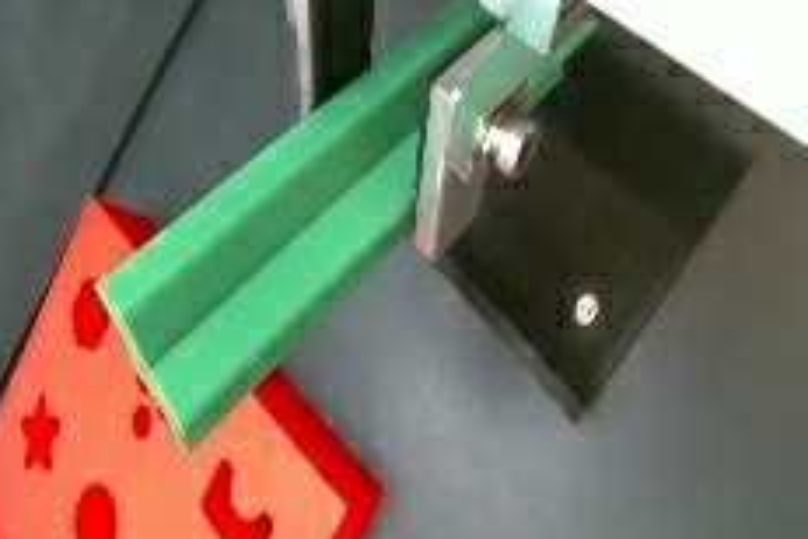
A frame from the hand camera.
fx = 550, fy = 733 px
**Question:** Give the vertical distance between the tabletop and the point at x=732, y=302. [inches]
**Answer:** Around 0.0 inches

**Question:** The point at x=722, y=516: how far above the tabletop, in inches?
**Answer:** Around 0.0 inches

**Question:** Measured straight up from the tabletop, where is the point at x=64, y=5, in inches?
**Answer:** Around 2.3 inches

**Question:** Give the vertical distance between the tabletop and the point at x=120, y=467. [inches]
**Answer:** Around 2.0 inches

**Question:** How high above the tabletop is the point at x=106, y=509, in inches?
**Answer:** Around 1.1 inches

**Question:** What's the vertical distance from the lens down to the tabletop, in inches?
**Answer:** Around 11.6 inches

